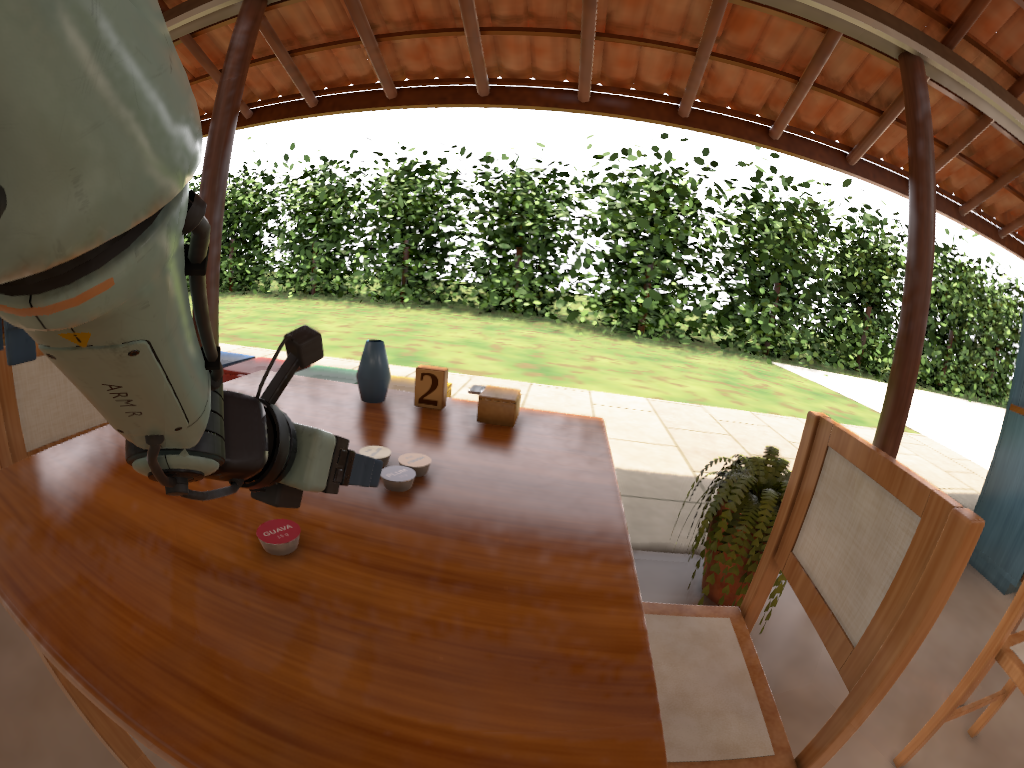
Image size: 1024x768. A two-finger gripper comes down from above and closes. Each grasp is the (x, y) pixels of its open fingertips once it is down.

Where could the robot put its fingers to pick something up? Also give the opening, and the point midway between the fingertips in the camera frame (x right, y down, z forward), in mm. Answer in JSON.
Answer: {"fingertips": [[248, 545], [311, 539]], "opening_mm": 65, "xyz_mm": [-225, 154, 370]}

